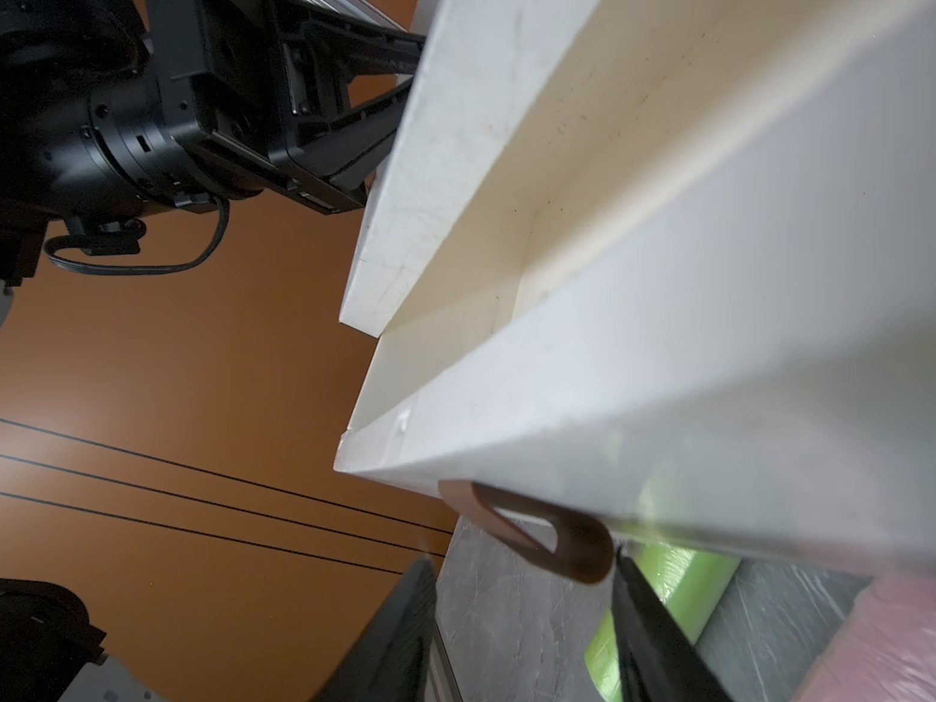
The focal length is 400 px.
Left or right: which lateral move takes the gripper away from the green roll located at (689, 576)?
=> left
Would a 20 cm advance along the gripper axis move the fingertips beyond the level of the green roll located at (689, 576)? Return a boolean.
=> True
